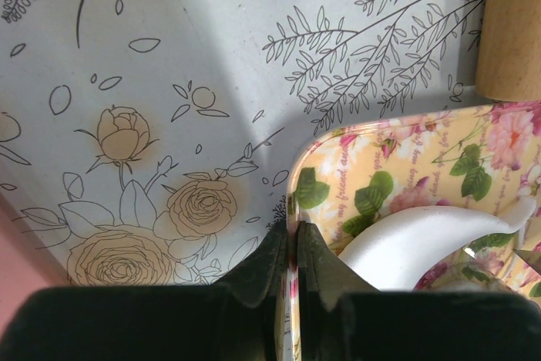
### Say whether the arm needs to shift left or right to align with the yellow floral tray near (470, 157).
Looks like right.

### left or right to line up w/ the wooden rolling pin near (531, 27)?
Easy: right.

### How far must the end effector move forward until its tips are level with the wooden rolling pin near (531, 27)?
About 1.5 in.

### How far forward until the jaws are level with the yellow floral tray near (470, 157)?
Something like 1.5 in.

